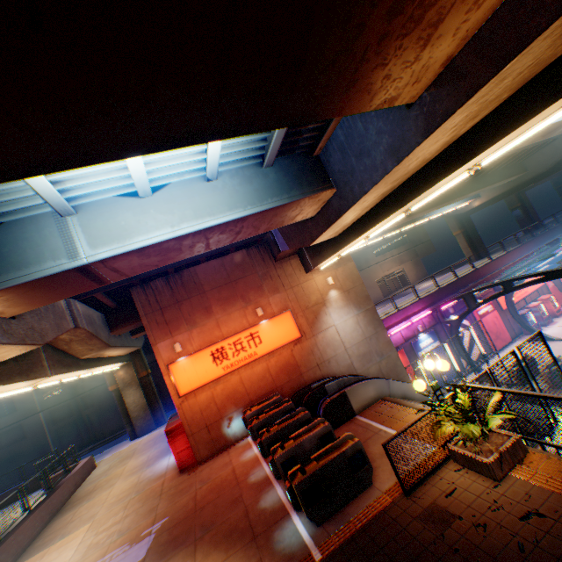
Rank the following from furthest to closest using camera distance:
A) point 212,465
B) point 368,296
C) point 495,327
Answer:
point 495,327 > point 368,296 > point 212,465

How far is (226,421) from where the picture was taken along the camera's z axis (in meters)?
13.5

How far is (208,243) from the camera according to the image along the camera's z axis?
8.77 metres

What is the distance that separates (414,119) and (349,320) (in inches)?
480

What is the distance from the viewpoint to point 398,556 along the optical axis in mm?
5016

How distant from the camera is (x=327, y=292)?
16.6 m

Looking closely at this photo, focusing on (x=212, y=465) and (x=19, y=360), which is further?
(x=212, y=465)

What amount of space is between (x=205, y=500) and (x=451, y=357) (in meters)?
16.2

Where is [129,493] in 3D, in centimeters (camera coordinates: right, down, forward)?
(-706, 988, 1309)

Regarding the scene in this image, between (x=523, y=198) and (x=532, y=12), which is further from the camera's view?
(x=523, y=198)

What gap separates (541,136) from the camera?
50.1ft

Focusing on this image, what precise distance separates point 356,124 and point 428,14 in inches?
136

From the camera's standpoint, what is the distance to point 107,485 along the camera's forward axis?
15.5m

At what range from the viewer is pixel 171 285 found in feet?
46.8

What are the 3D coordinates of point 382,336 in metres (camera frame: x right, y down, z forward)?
(6.11, 3.36, 16.94)

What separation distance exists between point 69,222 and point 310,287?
39.2 ft

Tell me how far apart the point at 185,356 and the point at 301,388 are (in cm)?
613

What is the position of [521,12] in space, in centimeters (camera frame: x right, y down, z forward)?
(336, -376, 393)

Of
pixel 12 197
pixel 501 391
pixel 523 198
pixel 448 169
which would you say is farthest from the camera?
pixel 523 198

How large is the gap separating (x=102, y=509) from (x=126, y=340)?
9.36 meters

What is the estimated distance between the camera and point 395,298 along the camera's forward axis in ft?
137

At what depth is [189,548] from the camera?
25.0 feet

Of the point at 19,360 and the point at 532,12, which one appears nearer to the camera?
the point at 532,12
